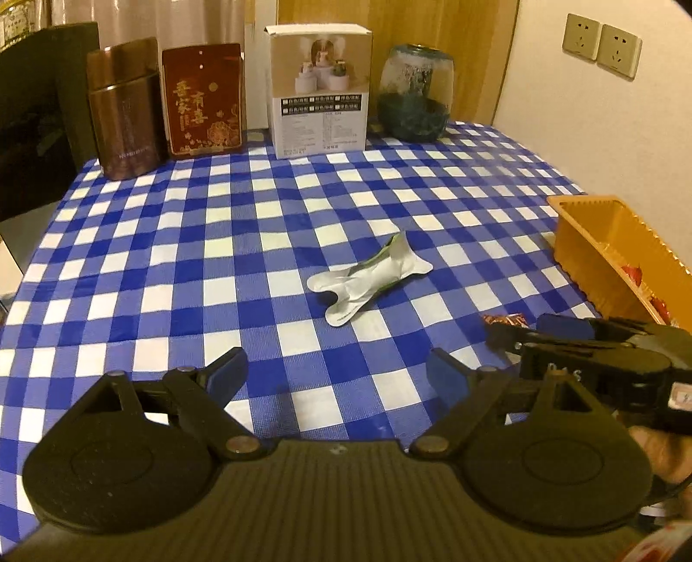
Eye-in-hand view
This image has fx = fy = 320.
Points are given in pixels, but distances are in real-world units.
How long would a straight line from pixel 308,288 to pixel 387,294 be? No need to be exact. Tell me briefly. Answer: Just about 0.07 m.
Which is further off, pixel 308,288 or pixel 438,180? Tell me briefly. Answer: That's pixel 438,180.
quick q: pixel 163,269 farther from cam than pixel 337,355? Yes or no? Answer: yes
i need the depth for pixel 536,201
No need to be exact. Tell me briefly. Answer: Estimated at 0.40 m.
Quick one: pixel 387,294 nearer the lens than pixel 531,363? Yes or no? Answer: no
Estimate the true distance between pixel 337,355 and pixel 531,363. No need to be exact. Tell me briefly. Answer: That's roughly 0.13 m.
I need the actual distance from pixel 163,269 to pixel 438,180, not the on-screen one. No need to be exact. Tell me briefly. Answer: My estimate is 0.35 m.
